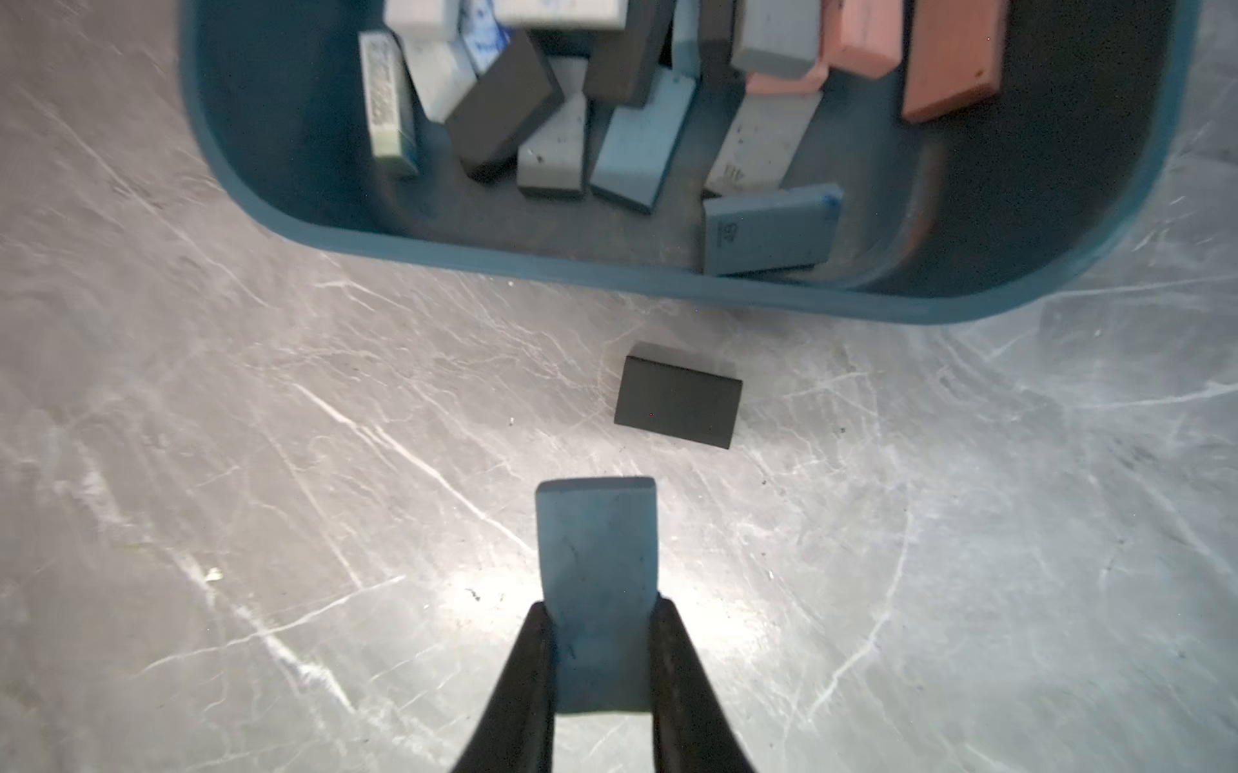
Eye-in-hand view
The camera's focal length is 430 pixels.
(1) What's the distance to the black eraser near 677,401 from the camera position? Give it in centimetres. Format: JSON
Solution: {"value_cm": 16.2}
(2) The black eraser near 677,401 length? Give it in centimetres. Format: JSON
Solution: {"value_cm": 4.4}
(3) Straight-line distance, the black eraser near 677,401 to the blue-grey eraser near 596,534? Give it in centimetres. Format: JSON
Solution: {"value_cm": 8.5}
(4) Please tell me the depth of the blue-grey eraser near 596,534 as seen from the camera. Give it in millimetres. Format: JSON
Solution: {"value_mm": 86}
